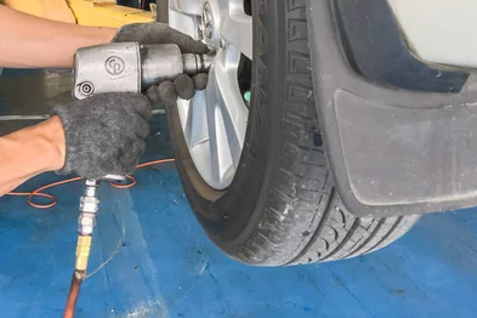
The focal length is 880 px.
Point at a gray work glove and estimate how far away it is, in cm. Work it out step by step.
Pixel: (104, 134)
Endpoints: (58, 171), (148, 102)
Span in pixels = √((148 − 58)² + (171 − 102)²) = 113 px
Real span ≈ 17.0 cm
Distance = focal length × real span / span in pixels = 880 × 17.0 / 113 = 132.4 cm
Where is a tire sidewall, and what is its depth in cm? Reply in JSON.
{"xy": [267, 13], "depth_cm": 124.3}
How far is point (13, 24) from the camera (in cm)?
173.3
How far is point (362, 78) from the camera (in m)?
1.127
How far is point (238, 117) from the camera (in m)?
1.464
